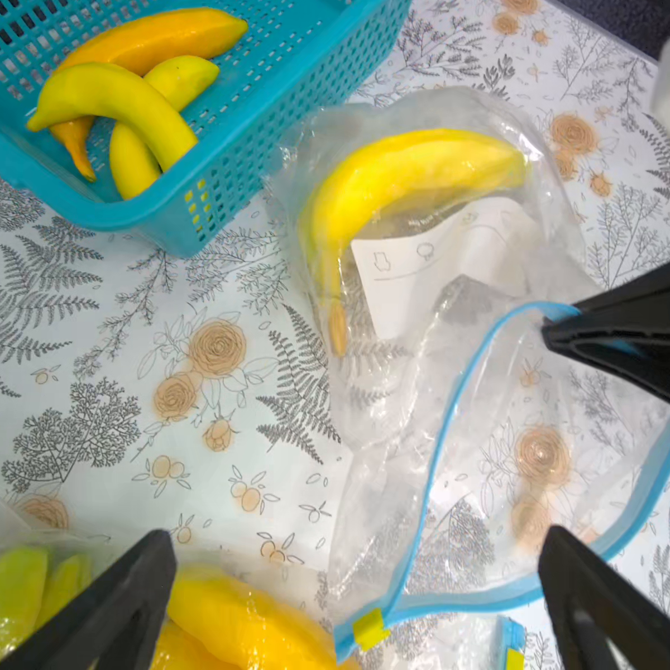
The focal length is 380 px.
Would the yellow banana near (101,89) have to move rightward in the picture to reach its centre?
yes
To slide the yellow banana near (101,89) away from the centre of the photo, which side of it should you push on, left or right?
right
